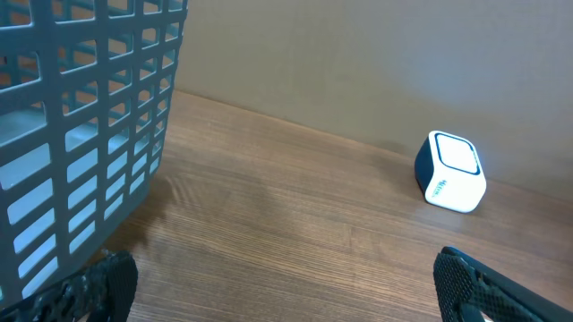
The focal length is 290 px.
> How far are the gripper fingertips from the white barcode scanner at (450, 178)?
44.2cm
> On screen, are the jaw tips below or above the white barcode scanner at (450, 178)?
below
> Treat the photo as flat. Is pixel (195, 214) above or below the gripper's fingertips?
above
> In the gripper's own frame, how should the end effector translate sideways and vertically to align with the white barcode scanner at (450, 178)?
right by 25.6cm, down by 15.2cm
